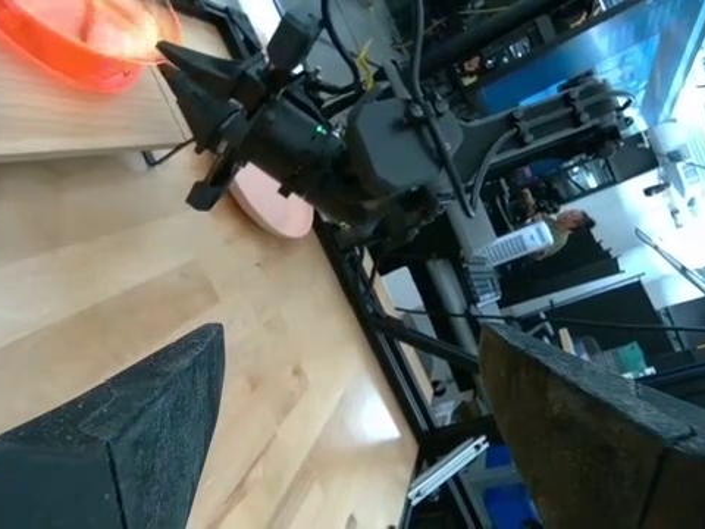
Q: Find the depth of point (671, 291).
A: Approximately 4.750 meters
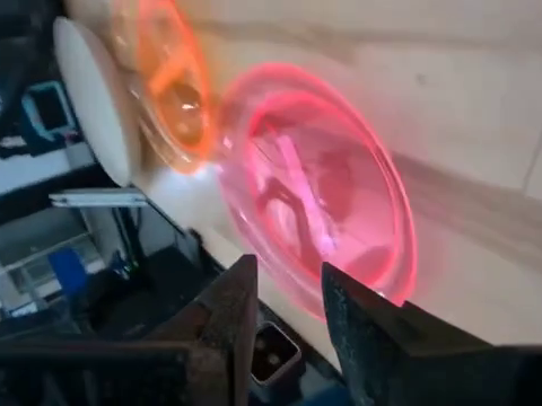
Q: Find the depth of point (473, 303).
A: Approximately 0.160 meters
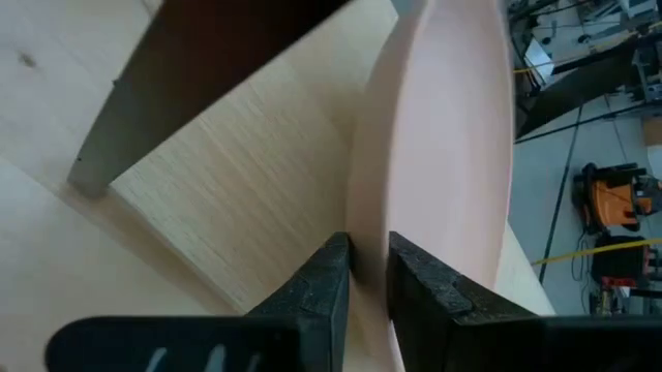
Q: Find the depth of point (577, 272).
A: Approximately 3.200 meters
